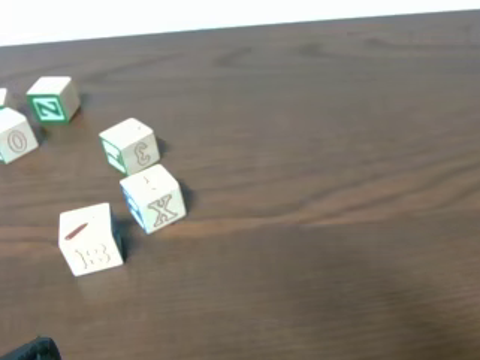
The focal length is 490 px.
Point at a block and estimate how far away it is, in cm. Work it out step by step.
Pixel: (91, 242)
Edge pixels: (81, 208), (96, 270)
Apparent size = sqrt((96 - 81)**2 + (270 - 208)**2) = 64 px
Actual size ~ 4.0 cm
Depth = focal length * actual size / apparent size = 490 * 4.0 / 64 = 30.6 cm
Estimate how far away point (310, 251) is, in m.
0.312
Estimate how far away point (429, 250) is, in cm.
31.0
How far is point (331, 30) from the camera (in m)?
0.562
